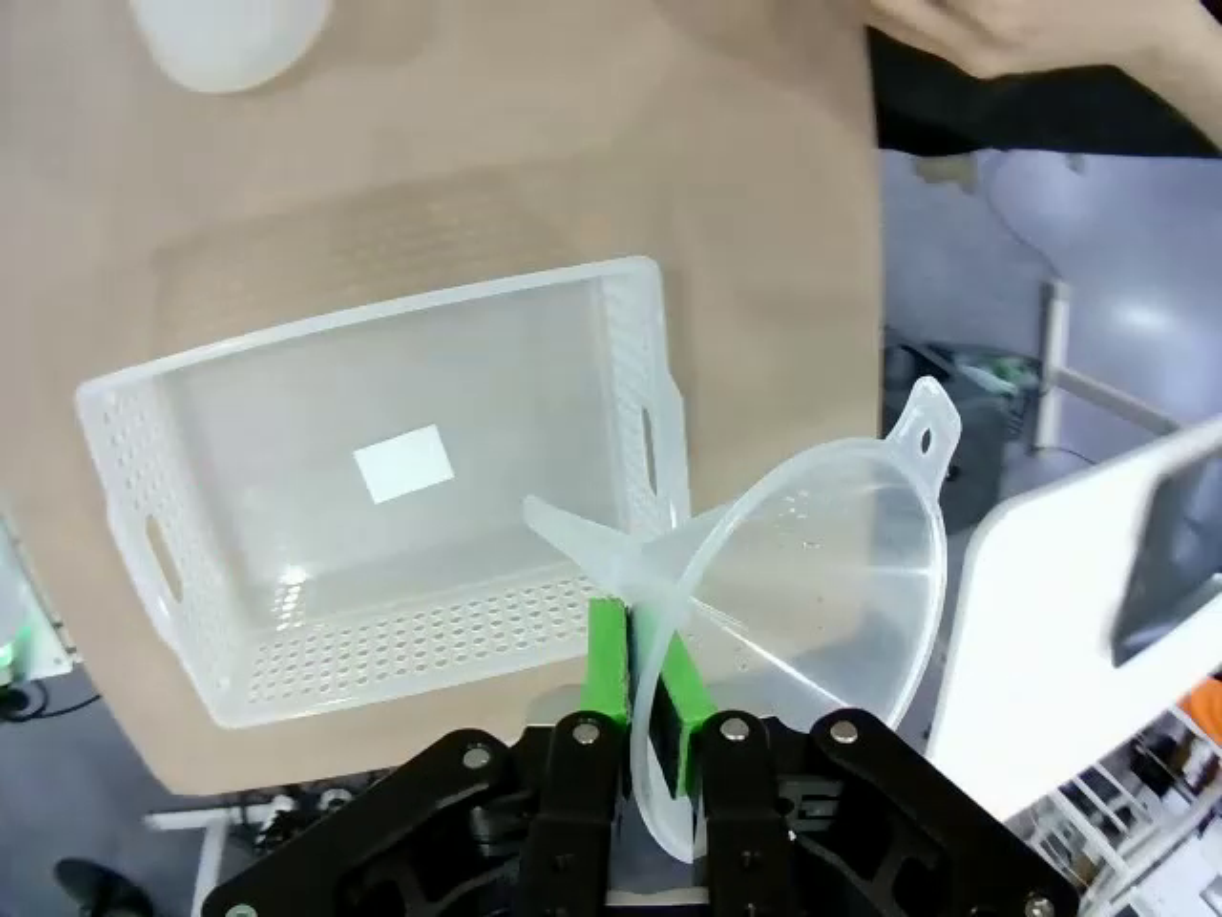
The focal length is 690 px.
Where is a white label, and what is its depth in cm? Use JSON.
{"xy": [405, 463], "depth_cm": 39.0}
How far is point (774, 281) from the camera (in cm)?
40.6
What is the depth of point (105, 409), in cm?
27.2
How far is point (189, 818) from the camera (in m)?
1.60
